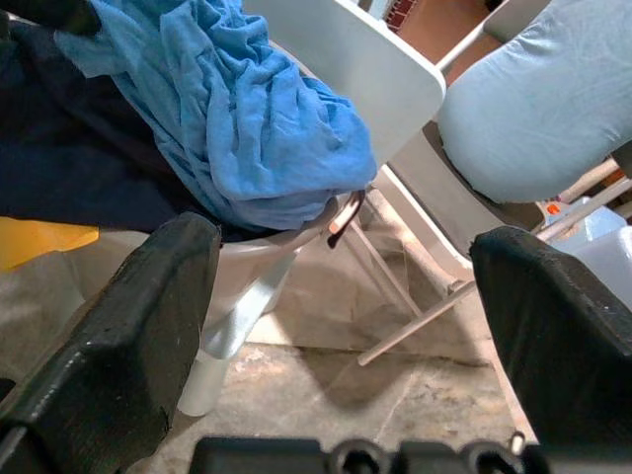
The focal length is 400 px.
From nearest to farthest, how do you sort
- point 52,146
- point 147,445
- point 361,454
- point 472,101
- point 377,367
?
point 361,454 → point 147,445 → point 52,146 → point 472,101 → point 377,367

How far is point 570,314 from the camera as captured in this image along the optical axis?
6.6 cm

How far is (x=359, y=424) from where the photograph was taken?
2.970ft

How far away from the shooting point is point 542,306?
7.3 centimetres

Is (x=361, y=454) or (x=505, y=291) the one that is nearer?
(x=361, y=454)

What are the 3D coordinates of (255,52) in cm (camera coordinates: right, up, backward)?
(-5.4, 15.6, -34.2)

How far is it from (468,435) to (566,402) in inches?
43.08

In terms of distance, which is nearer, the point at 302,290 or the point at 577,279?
the point at 577,279

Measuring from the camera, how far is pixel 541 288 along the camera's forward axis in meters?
0.073

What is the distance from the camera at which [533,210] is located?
34.81 inches

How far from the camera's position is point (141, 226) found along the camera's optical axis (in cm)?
29.6

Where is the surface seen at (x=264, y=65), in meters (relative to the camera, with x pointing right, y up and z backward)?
(-0.045, 0.143, -0.337)

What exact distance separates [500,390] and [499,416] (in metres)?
0.073

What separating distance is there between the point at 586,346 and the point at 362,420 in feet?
3.106

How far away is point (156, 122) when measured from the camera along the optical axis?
30.6 cm

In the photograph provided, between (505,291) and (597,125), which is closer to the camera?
(505,291)

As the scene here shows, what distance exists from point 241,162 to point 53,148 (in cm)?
13.2

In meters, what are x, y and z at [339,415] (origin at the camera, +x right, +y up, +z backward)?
(0.050, -0.412, -0.898)

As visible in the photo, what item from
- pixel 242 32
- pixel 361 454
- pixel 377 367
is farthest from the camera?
pixel 377 367

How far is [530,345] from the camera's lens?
7.7 cm

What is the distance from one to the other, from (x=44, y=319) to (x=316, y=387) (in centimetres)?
58.3

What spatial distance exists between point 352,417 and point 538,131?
719 millimetres

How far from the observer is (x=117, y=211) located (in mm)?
288
